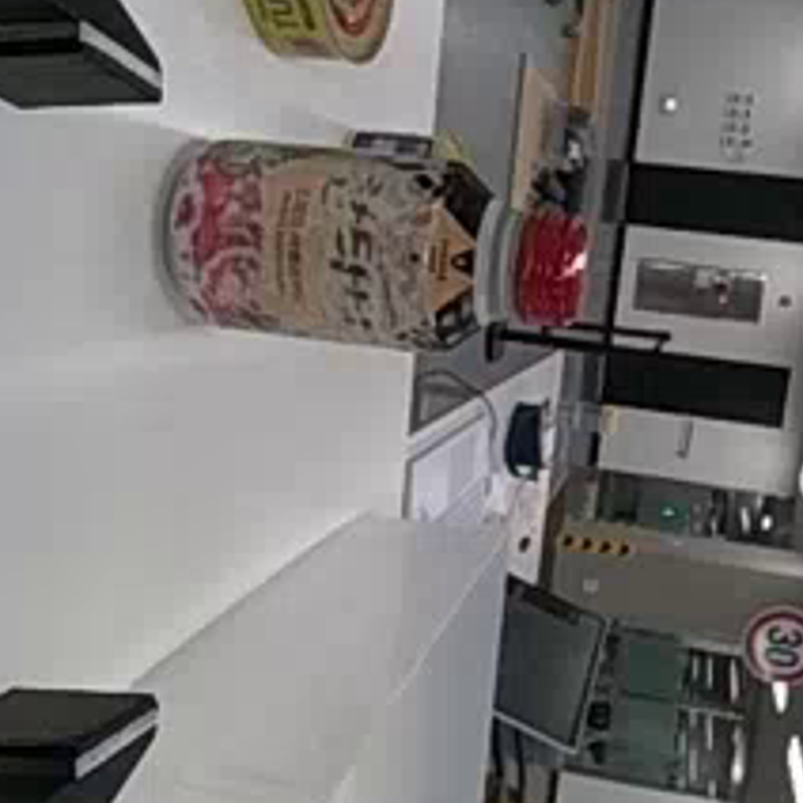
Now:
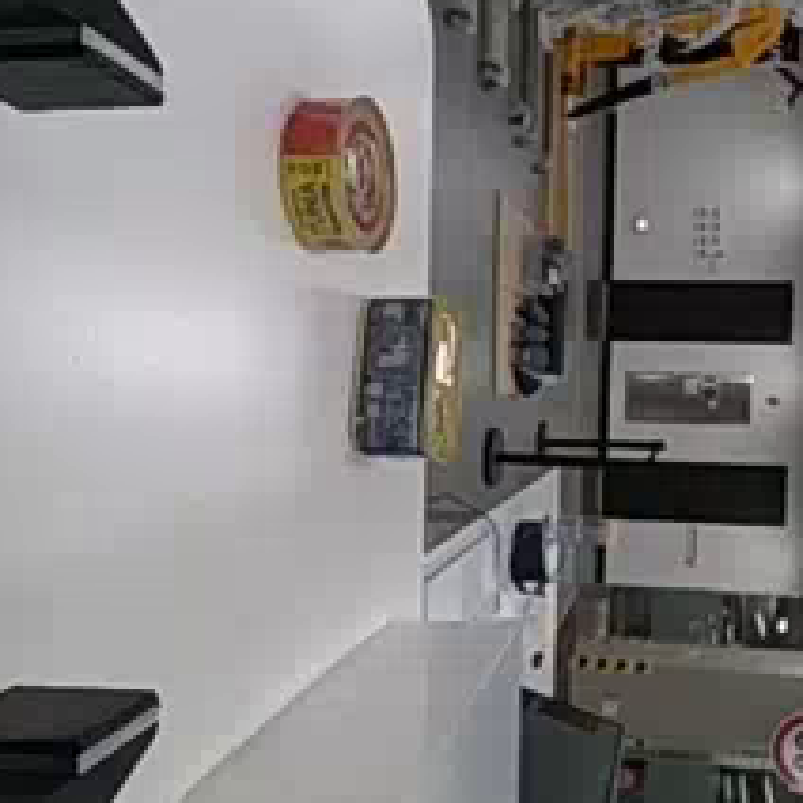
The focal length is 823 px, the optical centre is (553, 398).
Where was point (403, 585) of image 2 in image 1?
[381, 472]
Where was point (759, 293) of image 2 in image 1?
[784, 189]
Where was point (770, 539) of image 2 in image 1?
[765, 439]
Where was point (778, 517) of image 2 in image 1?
[776, 417]
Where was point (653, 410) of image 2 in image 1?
[662, 300]
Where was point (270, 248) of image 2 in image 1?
[228, 50]
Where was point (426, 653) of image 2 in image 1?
[403, 557]
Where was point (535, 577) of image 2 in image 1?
[529, 462]
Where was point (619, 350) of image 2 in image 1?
[634, 235]
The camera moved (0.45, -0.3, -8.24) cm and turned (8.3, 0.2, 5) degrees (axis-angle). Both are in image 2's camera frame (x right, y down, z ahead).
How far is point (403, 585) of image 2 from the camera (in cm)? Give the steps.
Match in image 1: (381, 472)
Lens distortion: small
Without the rotation = (381, 472) rotated by (-8.3, -0.2, -5) degrees = (386, 610)
Disparity in y = 610 - 585 = 25 px
Pixels from centre = 610 - 398 = 212 px
Depth = (focal length * move down - pixels from centre * move ahead) / disparity = (823 * (-0.3) - 212 * (-8.24)) / 25 = (-246.9 - (-1746.88)) / 25 = 1499.98 / 25 = 60.0 cm
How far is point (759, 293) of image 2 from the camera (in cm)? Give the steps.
Match in image 1: (784, 189)
Lens distortion: small
Without the rotation = (784, 189) rotated by (-8.3, -0.2, -5) degrees = (761, 294)
Disparity in x = 761 - 759 = 2 px, too small to triangulate
Depth ~ 1038.9 cm
